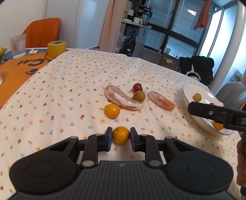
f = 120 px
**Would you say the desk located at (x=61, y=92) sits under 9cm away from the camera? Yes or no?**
no

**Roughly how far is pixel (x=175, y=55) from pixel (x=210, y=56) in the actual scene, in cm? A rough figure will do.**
approximately 118cm

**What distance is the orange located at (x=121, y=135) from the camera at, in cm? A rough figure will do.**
approximately 14cm

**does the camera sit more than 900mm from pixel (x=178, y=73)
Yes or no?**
no

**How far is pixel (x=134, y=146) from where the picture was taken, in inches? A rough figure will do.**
approximately 4in

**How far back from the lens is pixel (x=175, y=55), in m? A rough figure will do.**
approximately 2.42m

